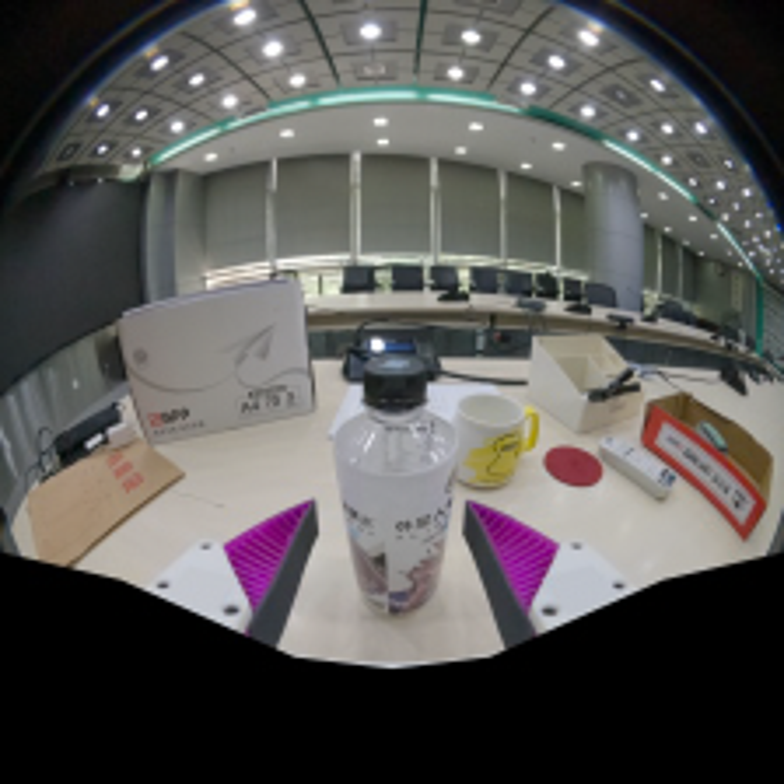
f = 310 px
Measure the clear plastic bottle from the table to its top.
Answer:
The clear plastic bottle rises 18.9 centimetres from the table.
